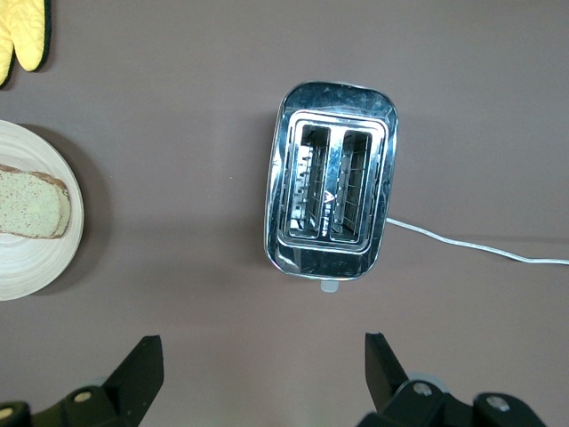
- Give the fingertip-relative position of the toaster near (332, 156), gripper frame.
A. right: 0.071 m, up: 0.101 m and forward: 0.275 m
B. left: 0.071 m, down: 0.101 m and forward: 0.275 m
C. right: 0.071 m, down: 0.101 m and forward: 0.275 m
D. left: 0.071 m, up: 0.101 m and forward: 0.275 m
- A. right: 0.071 m, up: 0.101 m and forward: 0.275 m
